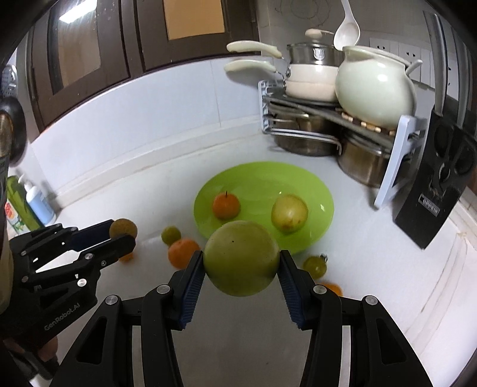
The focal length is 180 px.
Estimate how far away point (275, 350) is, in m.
0.14
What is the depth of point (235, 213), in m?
0.26
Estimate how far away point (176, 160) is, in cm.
46.1
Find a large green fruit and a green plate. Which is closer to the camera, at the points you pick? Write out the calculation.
Large green fruit: at (241, 254), depth ≈ 9.3 cm
Green plate: at (257, 184), depth ≈ 33.3 cm
Compare the depths: 9.3 < 33.3
Answer: large green fruit
